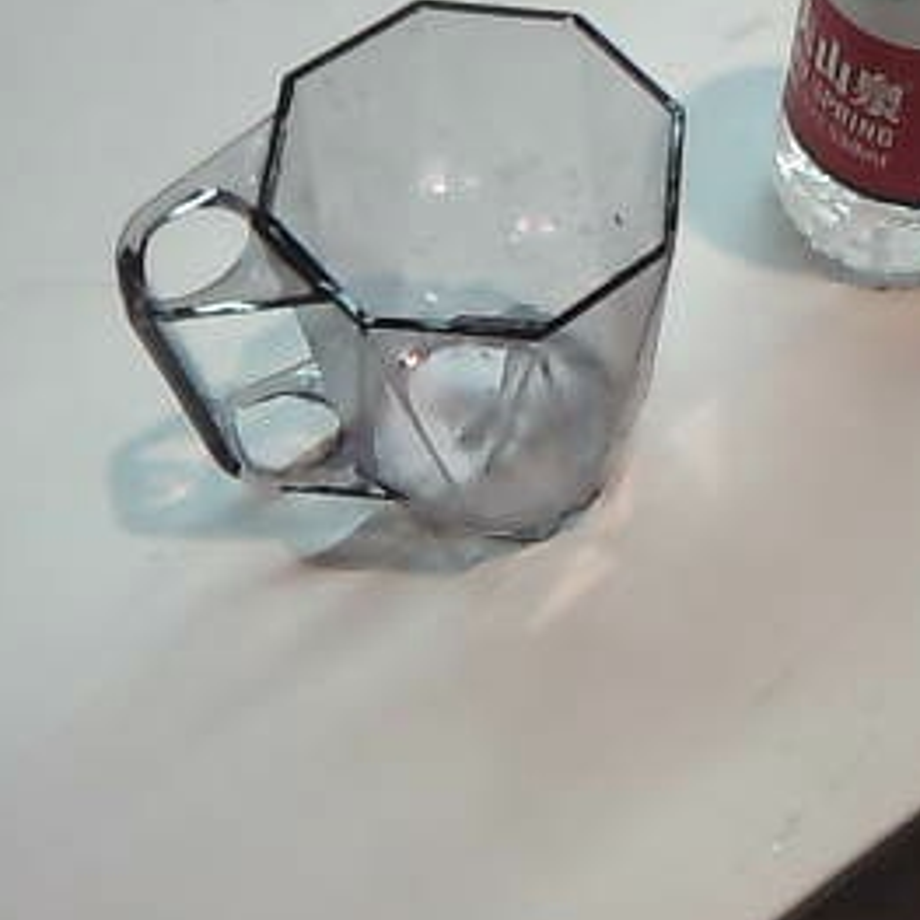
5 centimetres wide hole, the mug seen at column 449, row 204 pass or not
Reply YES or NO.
NO
